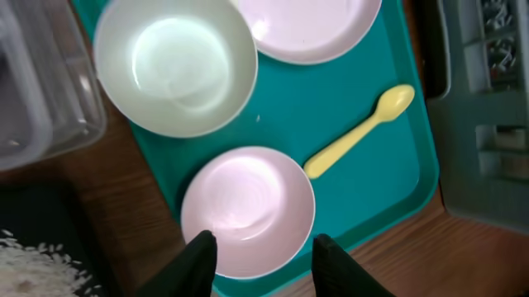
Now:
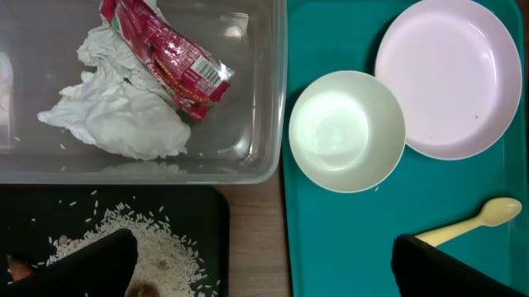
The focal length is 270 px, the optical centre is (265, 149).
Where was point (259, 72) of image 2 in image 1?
[54, 12]
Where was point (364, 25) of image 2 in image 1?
out of view
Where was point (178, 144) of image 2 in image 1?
out of view
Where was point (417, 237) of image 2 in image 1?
[318, 155]
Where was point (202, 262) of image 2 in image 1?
[79, 264]
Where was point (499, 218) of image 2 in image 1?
[395, 109]
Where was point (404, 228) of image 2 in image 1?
[303, 151]
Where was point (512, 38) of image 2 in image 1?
out of view
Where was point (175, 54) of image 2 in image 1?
out of view
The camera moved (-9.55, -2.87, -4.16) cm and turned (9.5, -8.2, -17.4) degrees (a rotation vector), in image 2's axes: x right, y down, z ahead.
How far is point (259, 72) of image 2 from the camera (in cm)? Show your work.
Same point in image 1: (54, 12)
Lens distortion: small
With the camera's turn undone = (54, 12) rotated by (-9.5, 8.2, 17.4) degrees = (158, 30)
Disparity in x = 158 - 259 = -101 px
Pixels from centre = 158 - 265 = -107 px
Depth = (focal length × move right - pixels from centre × move ahead) / disparity = (270 × (-9.55) - (-107) × (-4.16)) / (-101) = (-2578.5 - 445.12) / (-101) = -3023.62 / (-101) = 29.9 cm
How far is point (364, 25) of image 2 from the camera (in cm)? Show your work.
Same point in image 1: out of view, so can't triangulate
Estimated depth ≈ 31.3 cm
